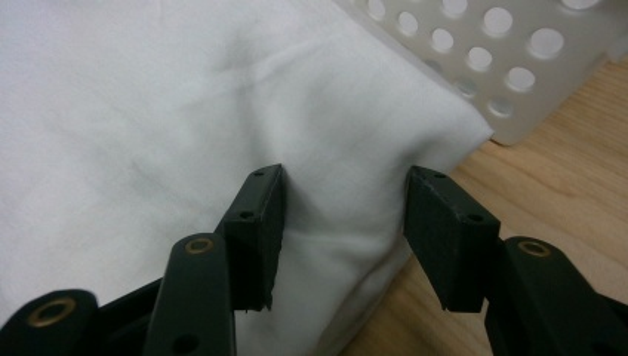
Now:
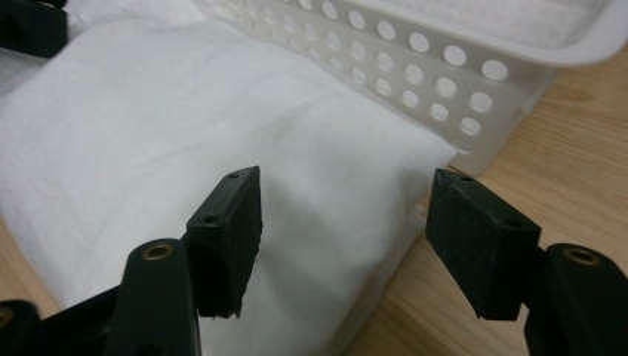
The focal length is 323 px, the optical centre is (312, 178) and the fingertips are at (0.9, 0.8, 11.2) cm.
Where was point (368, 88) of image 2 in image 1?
[385, 28]
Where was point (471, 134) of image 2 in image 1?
[519, 90]
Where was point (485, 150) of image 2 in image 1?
[533, 112]
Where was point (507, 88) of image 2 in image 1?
[593, 22]
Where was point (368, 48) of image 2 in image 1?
out of view
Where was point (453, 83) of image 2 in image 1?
[510, 16]
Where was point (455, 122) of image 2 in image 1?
[499, 74]
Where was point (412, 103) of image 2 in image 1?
[443, 47]
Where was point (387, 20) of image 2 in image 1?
out of view
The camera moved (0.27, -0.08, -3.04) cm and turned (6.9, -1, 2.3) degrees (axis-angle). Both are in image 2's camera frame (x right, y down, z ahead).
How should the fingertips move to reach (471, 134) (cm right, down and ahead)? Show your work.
Same point in image 1: (519, 90)
Lens distortion: small
Without the rotation = (519, 90) rotated by (-6.9, 1, -2.3) degrees = (519, 122)
Shift in x = 519 - 471 = 48 px
Pixels from centre = 519 - 312 = 207 px
Depth = (focal length * move right - pixels from centre * move ahead) / shift = (323 * 0.27 - 207 * (-3.04)) / 48 = (87.21 - (-629.28)) / 48 = 716.49 / 48 = 14.9 cm
Right of the camera = (x - centre x) * depth / focal length = (471 - 312) * 14.9 / 323 = 7.3 cm
Down from the camera = (y - centre y) * depth / focal length = (134 - 178) * 14.9 / 323 = -2.0 cm
From the fingertips = (right, down, depth) - fingertips = (7.3, -2.0, 14.9) - (0.9, 0.8, 11.2) = (6.4, -2.8, 3.7) cm
If I closed now, would that point be between the fingertips? no
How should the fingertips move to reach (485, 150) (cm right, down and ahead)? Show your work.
Same point in image 1: (533, 112)
Lens distortion: small
Without the rotation = (533, 112) rotated by (-6.9, 1, -2.3) degrees = (535, 142)
Shift in x = 535 - 485 = 50 px
Pixels from centre = 535 - 312 = 223 px
Depth = (focal length * move right - pixels from centre * move ahead) / shift = (323 * 0.27 - 223 * (-3.04)) / 50 = (87.21 - (-677.92)) / 50 = 765.13 / 50 = 15.3 cm
Right of the camera = (x - centre x) * depth / focal length = (485 - 312) * 15.3 / 323 = 8.2 cm
Down from the camera = (y - centre y) * depth / focal length = (150 - 178) * 15.3 / 323 = -1.3 cm
From the fingertips = (right, down, depth) - fingertips = (8.2, -1.3, 15.3) - (0.9, 0.8, 11.2) = (7.3, -2.1, 4.1) cm
If I closed now, would that point be between the fingertips? no
